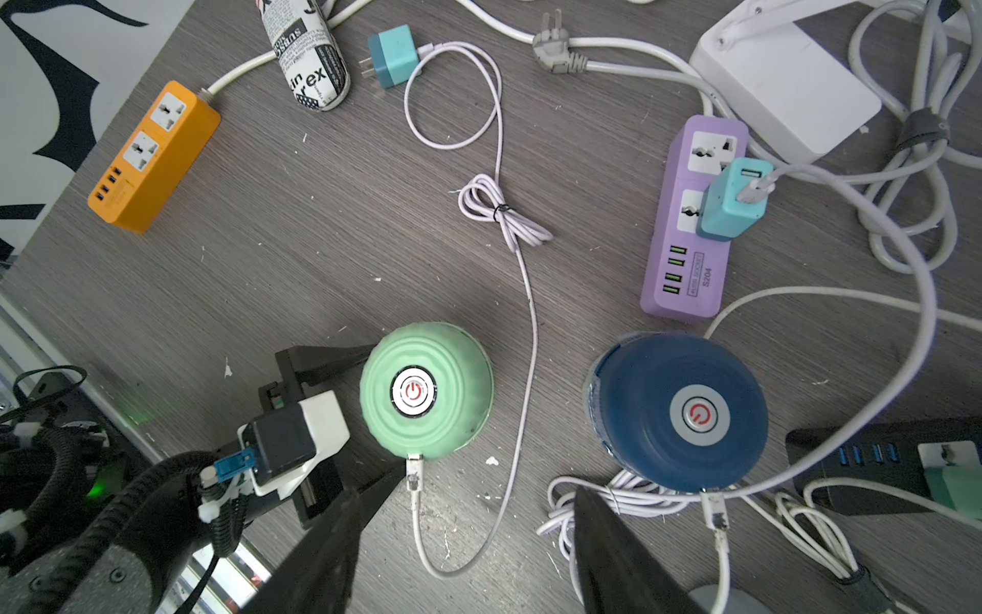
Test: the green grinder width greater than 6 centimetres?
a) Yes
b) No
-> a) Yes
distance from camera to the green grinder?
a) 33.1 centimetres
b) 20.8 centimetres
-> b) 20.8 centimetres
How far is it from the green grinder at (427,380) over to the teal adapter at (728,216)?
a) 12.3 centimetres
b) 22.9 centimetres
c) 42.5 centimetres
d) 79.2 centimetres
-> b) 22.9 centimetres
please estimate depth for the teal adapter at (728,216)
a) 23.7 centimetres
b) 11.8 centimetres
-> a) 23.7 centimetres
